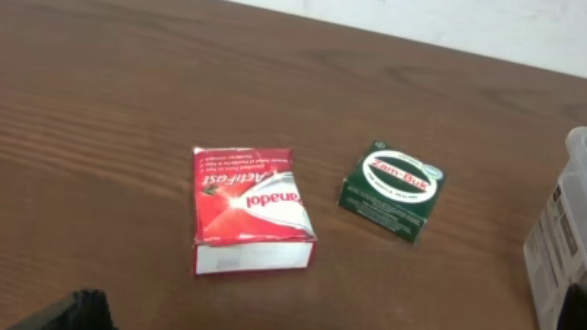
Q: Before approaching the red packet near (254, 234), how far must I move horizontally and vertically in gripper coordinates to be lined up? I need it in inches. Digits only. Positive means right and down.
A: (-1.5, 3.6)
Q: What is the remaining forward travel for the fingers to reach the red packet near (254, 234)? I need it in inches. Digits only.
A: 5.8
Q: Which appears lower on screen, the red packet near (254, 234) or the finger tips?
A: the finger tips
